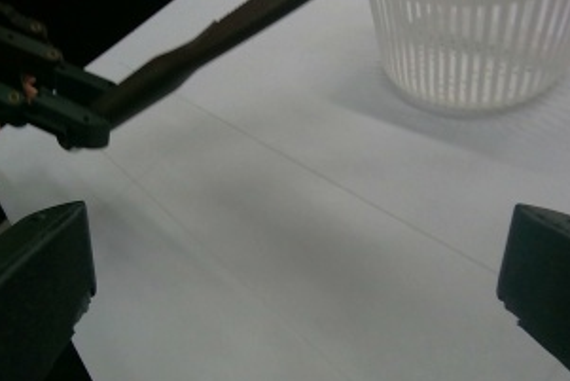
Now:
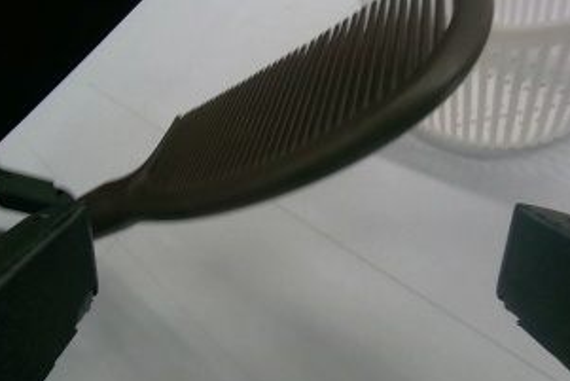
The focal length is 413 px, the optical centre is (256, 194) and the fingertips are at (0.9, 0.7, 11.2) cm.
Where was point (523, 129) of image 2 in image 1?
[492, 91]
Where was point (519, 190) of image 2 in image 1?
[490, 144]
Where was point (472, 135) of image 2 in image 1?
[451, 96]
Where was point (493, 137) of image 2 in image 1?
[468, 98]
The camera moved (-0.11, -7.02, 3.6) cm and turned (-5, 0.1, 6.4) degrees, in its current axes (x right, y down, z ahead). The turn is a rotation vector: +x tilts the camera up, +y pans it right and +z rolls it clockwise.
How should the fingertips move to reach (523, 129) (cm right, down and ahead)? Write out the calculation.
In image 1: (492, 91)
Lens distortion: small
Corrected for the turn = (492, 91) rotated by (5, -0.1, -6.4) degrees = (483, 25)
Disparity in y = 25 - 129 = -104 px
Pixels from centre = 25 - 194 = -169 px
Depth = (focal length * move down - pixels from centre * move ahead) / disparity = (413 * (-7.02) - (-169) * 3.6) / (-104) = (-2899.26 - (-608.4)) / (-104) = -2290.86 / (-104) = 22.0 cm
Right of the camera: about 14.4 cm
Down from the camera: about -3.5 cm
Offset = (right, down, depth) - fingertips = (14.4, -3.5, 22.0) - (0.9, 0.7, 11.2) = (13.5, -4.2, 10.8) cm
Between the fingers? no
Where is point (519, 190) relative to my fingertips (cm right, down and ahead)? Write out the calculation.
In image 1: (490, 144)
Lens distortion: small
Corrected for the turn = (490, 144) rotated by (5, -0.1, -6.4) degrees = (484, 81)
Disparity in y = 81 - 190 = -109 px
Pixels from centre = 81 - 194 = -113 px
Depth = (focal length * move down - pixels from centre * move ahead) / disparity = (413 * (-7.02) - (-113) * 3.6) / (-109) = (-2899.26 - (-406.8)) / (-109) = -2492.46 / (-109) = 22.9 cm
Right of the camera: about 14.8 cm
Down from the camera: about -0.2 cm
Offset = (right, down, depth) - fingertips = (14.8, -0.2, 22.9) - (0.9, 0.7, 11.2) = (13.9, -0.9, 11.7) cm
Between the fingers? no
